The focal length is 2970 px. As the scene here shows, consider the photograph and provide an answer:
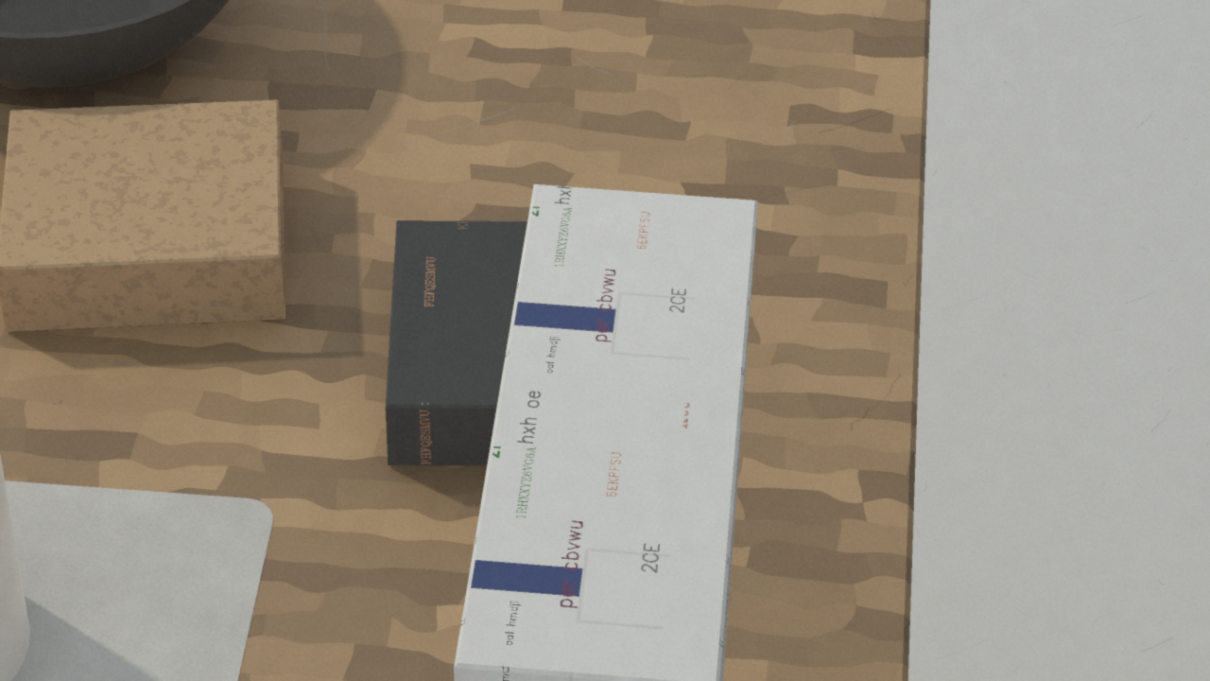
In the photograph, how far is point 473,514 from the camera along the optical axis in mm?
935

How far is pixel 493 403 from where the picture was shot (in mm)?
932

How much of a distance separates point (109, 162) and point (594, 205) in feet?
1.024

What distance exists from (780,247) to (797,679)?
0.640 ft

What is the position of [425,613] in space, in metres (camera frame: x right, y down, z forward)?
(-0.054, 0.083, 0.904)

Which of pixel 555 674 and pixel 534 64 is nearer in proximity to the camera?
pixel 555 674

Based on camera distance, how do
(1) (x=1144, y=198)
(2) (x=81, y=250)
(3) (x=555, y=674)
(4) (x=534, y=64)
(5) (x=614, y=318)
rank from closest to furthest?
(3) (x=555, y=674) → (5) (x=614, y=318) → (2) (x=81, y=250) → (4) (x=534, y=64) → (1) (x=1144, y=198)

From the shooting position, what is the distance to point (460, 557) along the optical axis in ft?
3.022

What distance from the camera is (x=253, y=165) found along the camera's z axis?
1011mm

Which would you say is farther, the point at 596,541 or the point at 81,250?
the point at 81,250

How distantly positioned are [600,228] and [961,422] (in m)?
1.402

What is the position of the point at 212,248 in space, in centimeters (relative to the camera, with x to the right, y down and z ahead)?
(-12.9, -3.0, 98.0)

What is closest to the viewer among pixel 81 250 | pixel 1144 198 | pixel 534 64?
pixel 81 250

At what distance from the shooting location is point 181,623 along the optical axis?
2.948ft

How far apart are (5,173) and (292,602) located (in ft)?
0.659

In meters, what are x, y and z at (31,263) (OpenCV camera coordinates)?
(-0.188, -0.025, 0.973)

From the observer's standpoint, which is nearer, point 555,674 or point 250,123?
point 555,674

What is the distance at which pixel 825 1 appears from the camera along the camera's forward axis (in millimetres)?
1134

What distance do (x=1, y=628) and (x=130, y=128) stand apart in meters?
0.224

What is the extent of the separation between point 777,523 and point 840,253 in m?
0.132

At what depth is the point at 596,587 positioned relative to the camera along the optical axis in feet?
2.146

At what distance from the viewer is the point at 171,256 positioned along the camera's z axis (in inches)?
38.45

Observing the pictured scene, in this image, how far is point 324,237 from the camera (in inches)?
40.51
